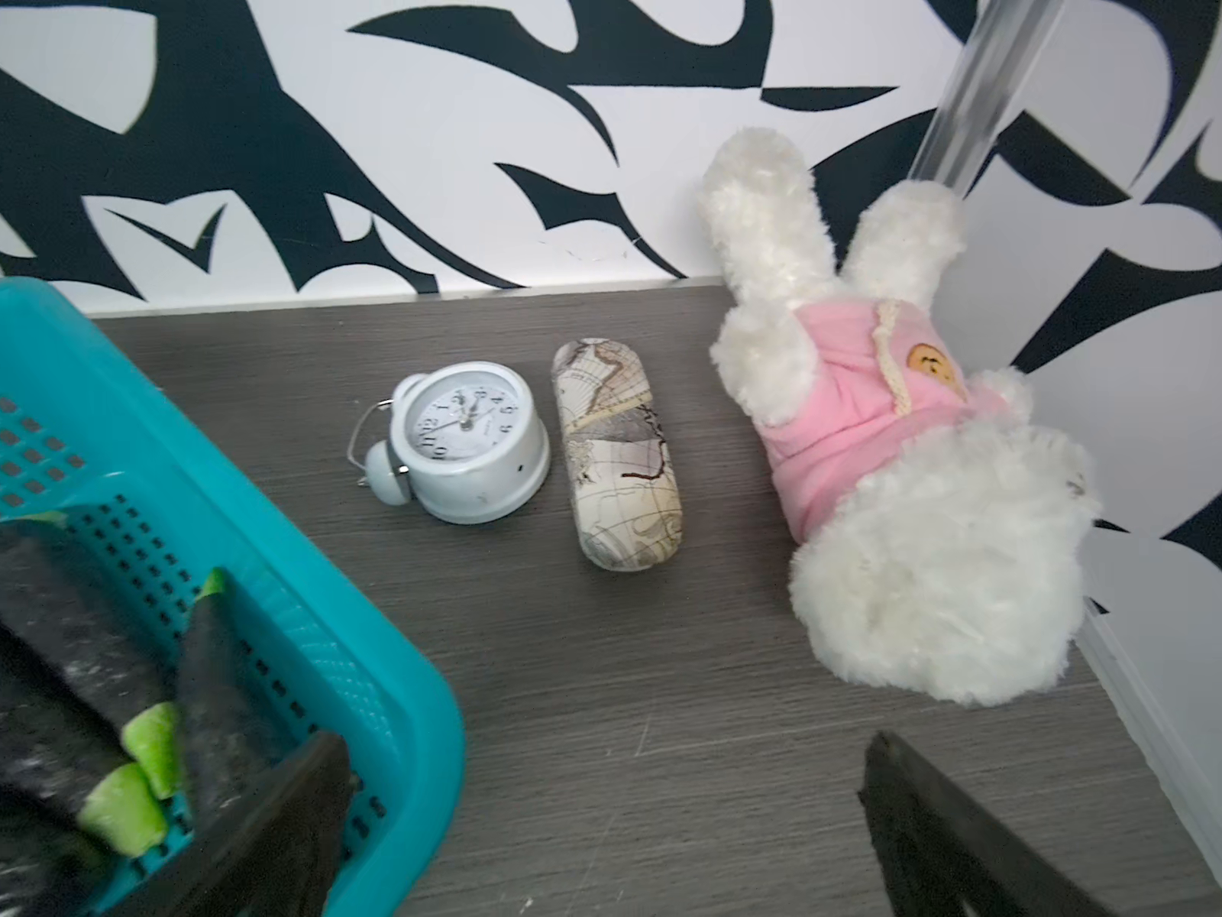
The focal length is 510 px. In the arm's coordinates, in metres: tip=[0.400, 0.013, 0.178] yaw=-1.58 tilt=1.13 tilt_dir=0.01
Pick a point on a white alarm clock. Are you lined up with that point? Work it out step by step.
White alarm clock: at (464, 438)
Going straight down, the gripper lands at: (633, 835)
Error right in the image ≈ -0.096 m
Error up in the image ≈ 0.170 m
Image right, in the arm's axes = (cos(yaw), sin(yaw)) = (cos(-1.58), sin(-1.58)) = (-0.009, -1.000)
Image up, in the arm's axes = (-sin(yaw), cos(yaw)) = (1.000, -0.009)
Move = error right * image right + error up * image up = -0.096 * (-0.009, -1.000) + 0.170 * (1.000, -0.009) = (0.171, 0.094) m
New position = tip + move = (0.400, 0.013) + (0.171, 0.094) = (0.571, 0.107) m
Distance to move = sqrt(0.171^2 + 0.094^2) = 0.195 m
Lined up (within 0.02 m)? 0.195 >= 0.02, so no
